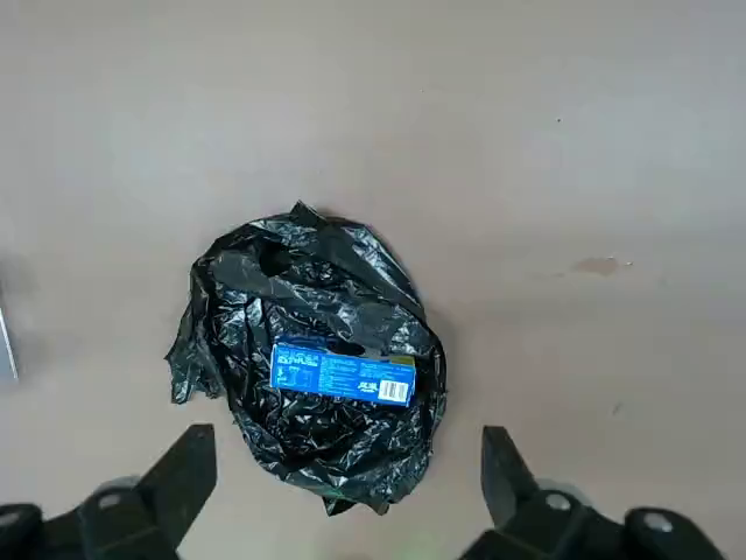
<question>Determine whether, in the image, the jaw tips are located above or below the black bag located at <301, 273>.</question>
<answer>Below.</answer>
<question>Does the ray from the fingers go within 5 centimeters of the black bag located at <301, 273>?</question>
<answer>Nope.</answer>
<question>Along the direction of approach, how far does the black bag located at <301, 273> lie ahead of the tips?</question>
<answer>Approx. 35.5 centimeters.</answer>
